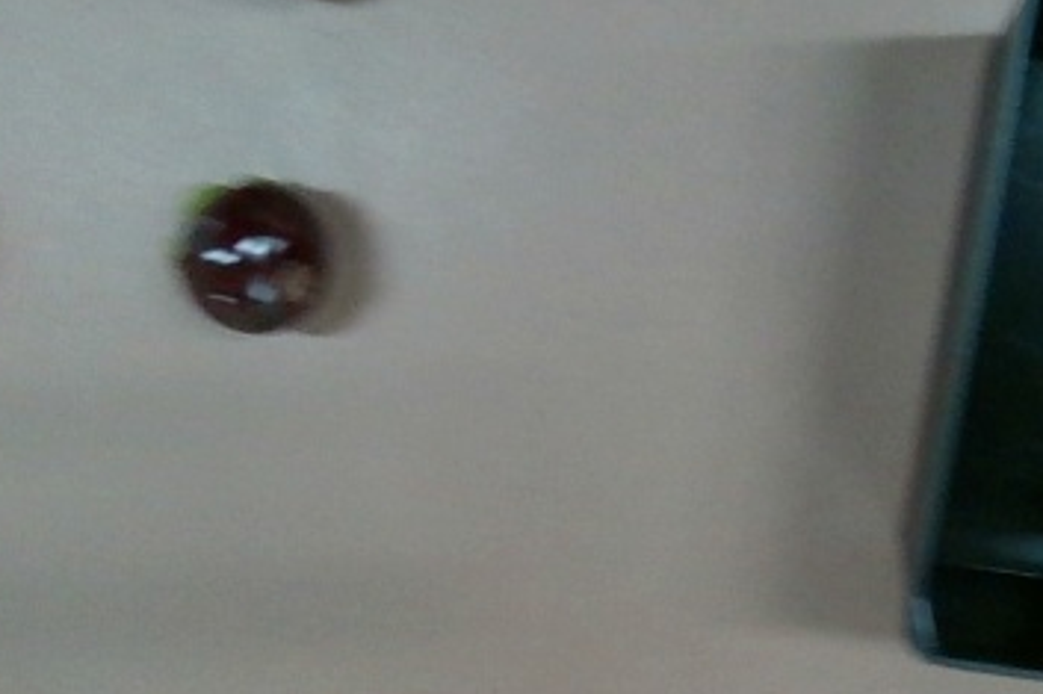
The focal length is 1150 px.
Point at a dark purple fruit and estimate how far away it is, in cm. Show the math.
Location: (255, 261)
Edge pixels: (252, 181), (252, 332)
Span in pixels = 332 - 181 = 151 px
Actual span ≈ 5.9 cm
Distance from the camera = focal length * actual span / span in pixels = 1150 * 5.9 / 151 = 44.9 cm
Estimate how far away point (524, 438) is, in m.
0.504
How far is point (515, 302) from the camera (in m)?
0.492
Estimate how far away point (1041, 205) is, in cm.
46.7
